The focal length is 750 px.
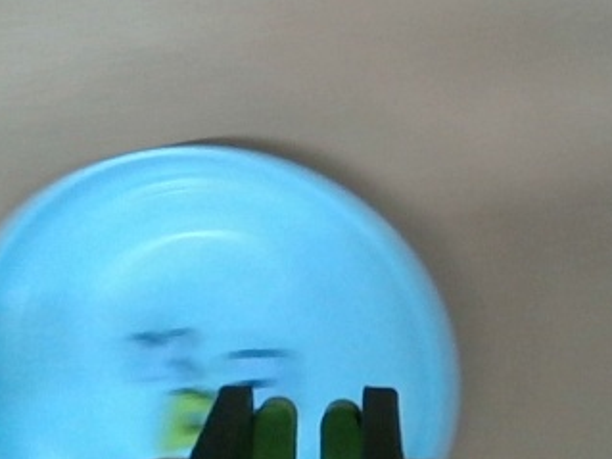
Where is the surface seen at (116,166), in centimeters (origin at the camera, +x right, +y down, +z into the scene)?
(-7.2, -2.4, 28.8)

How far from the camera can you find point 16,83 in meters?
0.31

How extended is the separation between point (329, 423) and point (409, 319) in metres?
0.15

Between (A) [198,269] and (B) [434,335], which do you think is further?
(A) [198,269]

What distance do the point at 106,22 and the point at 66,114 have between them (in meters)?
0.04

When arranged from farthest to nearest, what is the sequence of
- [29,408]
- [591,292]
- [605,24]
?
[29,408]
[591,292]
[605,24]

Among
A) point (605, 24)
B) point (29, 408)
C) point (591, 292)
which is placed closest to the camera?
point (605, 24)

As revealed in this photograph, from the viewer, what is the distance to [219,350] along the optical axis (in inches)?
12.94

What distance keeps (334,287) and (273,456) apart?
0.17m

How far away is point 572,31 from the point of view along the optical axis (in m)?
0.28

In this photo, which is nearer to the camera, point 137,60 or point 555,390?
point 137,60

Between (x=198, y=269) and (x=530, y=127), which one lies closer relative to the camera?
(x=530, y=127)

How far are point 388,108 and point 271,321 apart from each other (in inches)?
4.06

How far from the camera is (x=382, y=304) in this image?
1.020 ft

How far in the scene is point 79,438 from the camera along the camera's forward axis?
34.4 cm

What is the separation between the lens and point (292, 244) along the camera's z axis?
312 millimetres

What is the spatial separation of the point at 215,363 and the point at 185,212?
69mm

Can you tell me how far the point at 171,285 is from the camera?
323 mm

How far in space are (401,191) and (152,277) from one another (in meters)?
0.11

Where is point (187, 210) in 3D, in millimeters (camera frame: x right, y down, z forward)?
(-49, -8, 312)

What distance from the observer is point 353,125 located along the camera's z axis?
0.30 m

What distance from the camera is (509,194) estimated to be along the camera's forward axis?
0.30 m

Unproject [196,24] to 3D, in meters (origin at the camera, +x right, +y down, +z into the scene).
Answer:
(-0.044, -0.082, 0.295)
